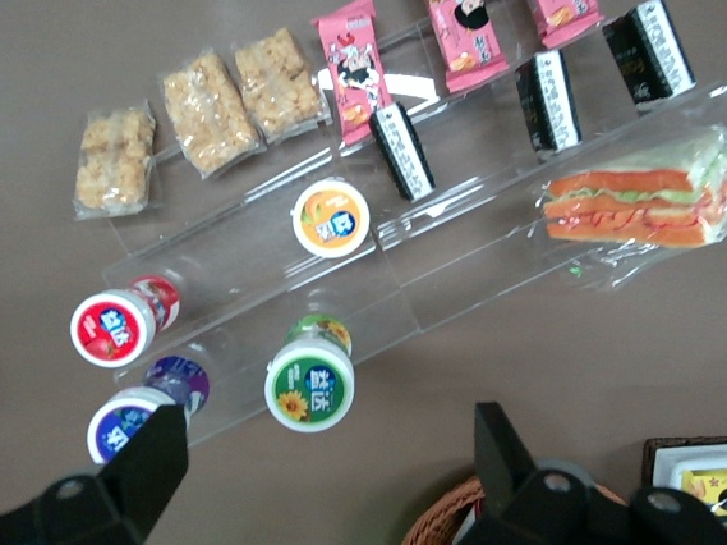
Q: how much do we translate the arm in the plane perpendicular to the gripper's axis to target the sandwich
[inches] A rough figure will do. Return JSON. Count right and down as positive.
A: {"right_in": 7, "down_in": -2}
Q: what is distance of the sandwich to the camera
[inches] A rough figure will do. Return JSON.
A: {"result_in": 11}
